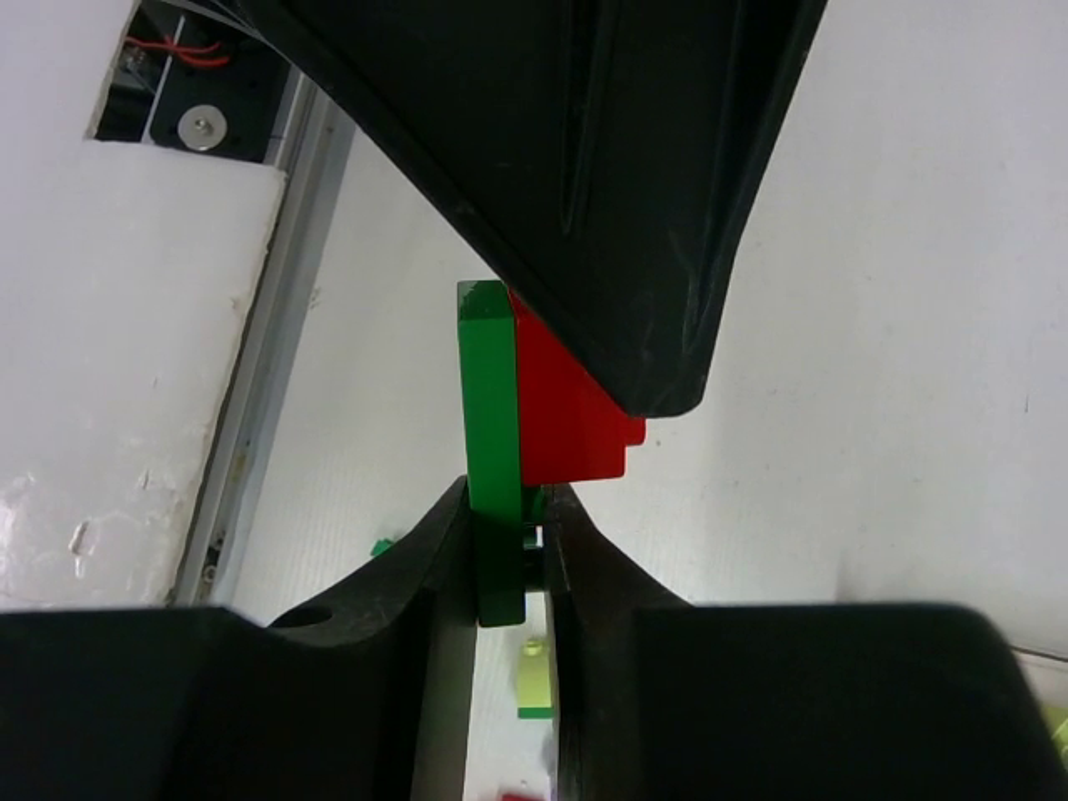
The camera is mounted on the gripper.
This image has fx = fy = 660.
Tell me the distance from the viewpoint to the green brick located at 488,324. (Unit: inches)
4.3

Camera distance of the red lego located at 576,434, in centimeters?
11.6

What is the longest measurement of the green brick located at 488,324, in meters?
0.066

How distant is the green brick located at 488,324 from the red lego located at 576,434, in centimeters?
2.5

